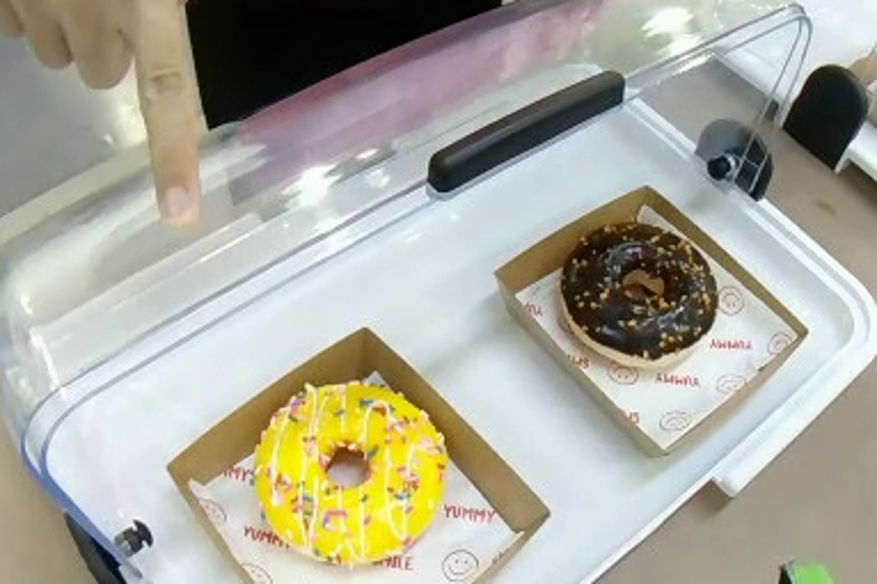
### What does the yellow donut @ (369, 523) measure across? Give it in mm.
Approximately 92mm

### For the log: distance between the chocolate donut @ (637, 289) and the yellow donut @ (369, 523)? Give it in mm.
Approximately 208mm

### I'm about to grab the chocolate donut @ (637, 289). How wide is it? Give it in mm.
Approximately 92mm

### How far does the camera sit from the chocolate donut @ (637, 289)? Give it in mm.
Approximately 481mm

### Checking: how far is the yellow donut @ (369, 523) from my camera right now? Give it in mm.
Approximately 376mm

